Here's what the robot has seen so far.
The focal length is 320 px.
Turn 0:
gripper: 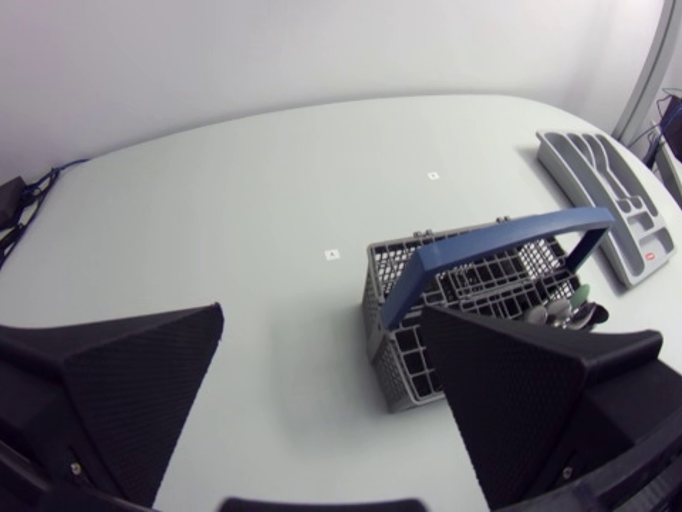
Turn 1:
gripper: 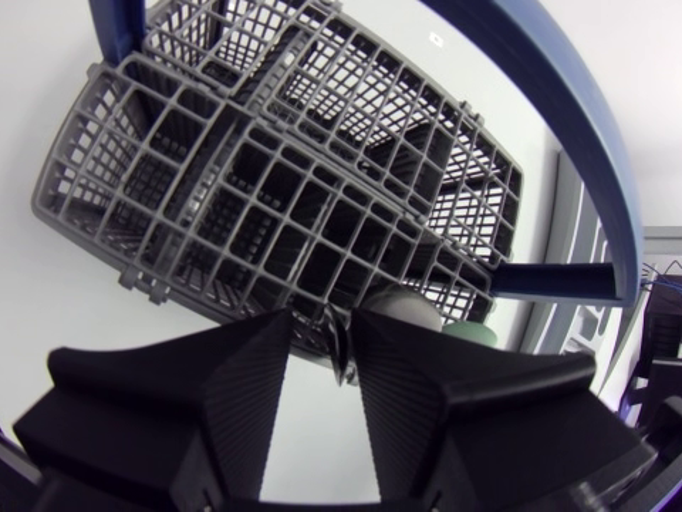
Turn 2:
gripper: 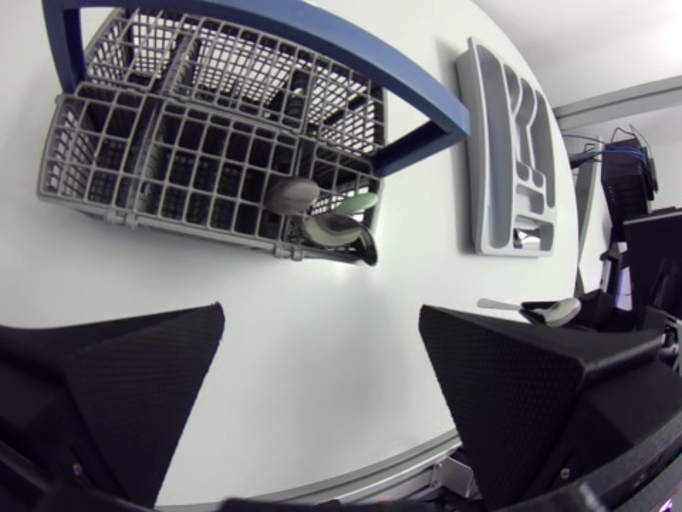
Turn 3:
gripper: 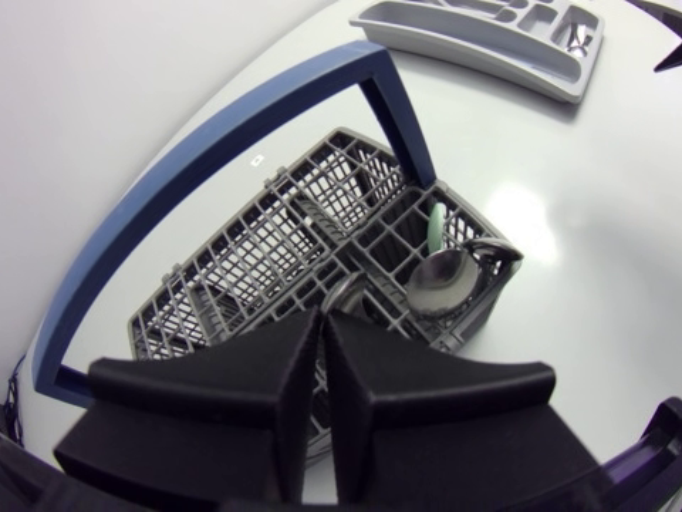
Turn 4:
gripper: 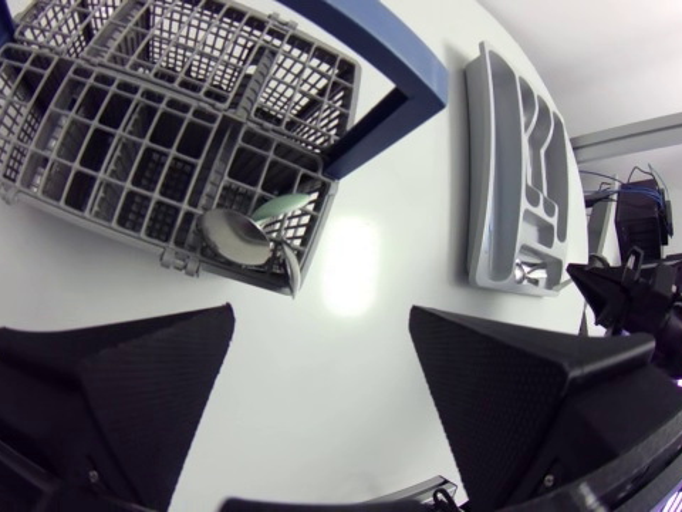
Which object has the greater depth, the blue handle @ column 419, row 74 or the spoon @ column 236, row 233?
The spoon.
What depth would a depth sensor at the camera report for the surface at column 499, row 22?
21.5 inches.
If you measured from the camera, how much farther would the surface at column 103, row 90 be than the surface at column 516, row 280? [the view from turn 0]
6.7 inches.
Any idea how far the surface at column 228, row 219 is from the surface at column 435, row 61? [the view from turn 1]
10.9 inches.
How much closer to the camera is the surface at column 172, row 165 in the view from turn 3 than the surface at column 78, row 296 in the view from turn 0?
11.4 inches.
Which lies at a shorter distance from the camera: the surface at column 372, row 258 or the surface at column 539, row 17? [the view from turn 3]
The surface at column 372, row 258.
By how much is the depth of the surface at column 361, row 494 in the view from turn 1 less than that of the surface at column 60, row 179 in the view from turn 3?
4.8 inches.
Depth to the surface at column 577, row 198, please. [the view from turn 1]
13.7 inches.
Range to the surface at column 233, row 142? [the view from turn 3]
3.4 inches.
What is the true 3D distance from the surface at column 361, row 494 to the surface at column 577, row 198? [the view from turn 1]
17.8 inches.
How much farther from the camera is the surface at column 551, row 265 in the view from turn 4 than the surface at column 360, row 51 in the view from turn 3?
16.1 inches.
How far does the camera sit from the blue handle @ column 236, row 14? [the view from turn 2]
3.1 inches.
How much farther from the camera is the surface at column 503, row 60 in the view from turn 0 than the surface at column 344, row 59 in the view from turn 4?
18.8 inches.
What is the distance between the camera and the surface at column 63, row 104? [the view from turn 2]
4.5 inches.
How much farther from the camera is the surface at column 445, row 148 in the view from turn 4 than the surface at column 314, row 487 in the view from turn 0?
4.4 inches.
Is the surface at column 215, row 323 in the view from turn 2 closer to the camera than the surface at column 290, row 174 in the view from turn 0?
Yes.
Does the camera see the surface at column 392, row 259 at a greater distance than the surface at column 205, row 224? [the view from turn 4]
Yes.
